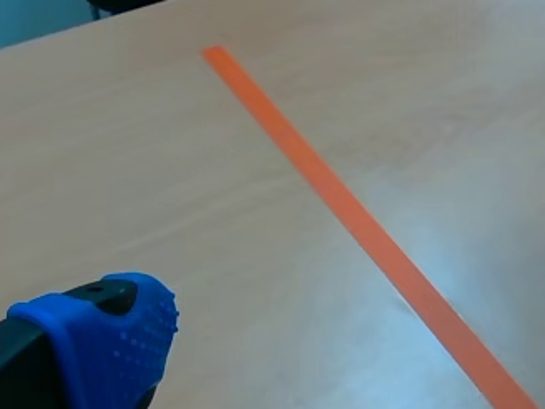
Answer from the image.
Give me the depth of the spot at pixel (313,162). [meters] 0.457 m
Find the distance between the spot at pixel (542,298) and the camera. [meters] 0.359 m
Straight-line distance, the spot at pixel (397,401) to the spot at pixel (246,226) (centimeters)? 15.3 cm
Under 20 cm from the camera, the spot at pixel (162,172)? no
